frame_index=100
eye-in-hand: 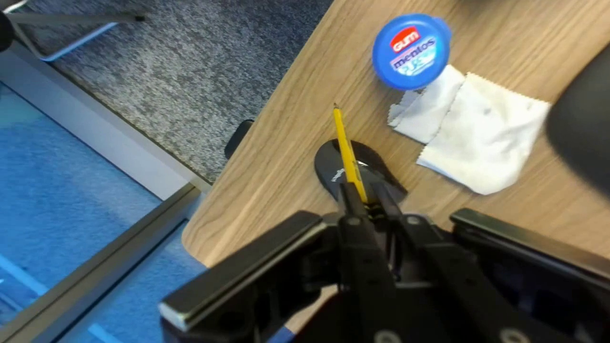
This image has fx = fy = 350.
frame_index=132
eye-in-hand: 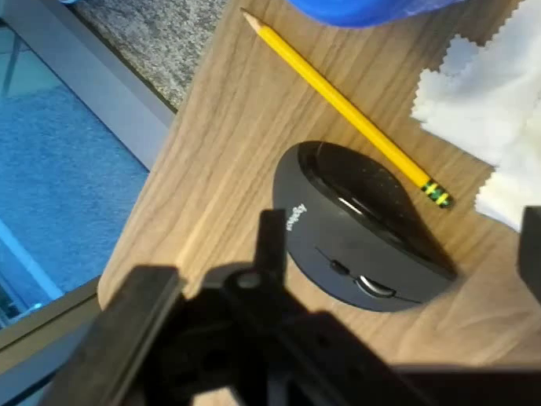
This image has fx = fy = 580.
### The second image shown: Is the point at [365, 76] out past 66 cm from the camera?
Nope.

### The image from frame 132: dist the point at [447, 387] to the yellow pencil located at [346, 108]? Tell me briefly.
21.7 cm

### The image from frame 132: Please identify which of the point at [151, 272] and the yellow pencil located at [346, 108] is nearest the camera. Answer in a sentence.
The point at [151, 272] is closer.

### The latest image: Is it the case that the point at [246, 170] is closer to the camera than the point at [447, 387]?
Nope.

